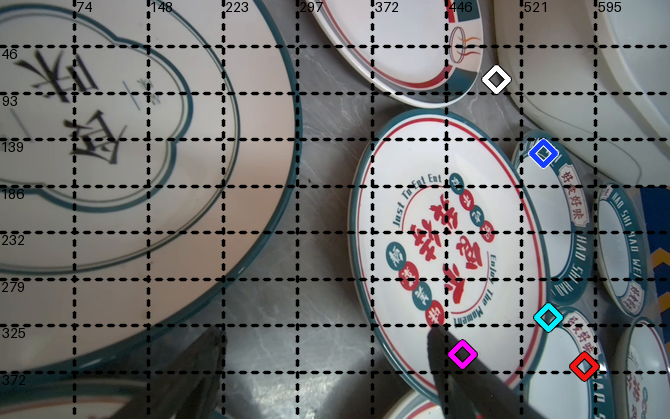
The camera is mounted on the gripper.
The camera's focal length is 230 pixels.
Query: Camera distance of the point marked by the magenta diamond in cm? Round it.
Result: approximately 8 centimeters
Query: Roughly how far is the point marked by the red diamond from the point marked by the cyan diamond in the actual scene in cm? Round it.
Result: approximately 12 centimeters
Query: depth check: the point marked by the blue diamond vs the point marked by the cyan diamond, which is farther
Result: the point marked by the blue diamond
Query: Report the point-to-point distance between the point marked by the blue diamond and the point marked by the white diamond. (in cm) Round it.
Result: approximately 10 centimeters
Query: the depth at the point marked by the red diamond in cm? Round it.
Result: approximately 26 centimeters
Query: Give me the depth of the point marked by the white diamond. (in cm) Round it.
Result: approximately 28 centimeters
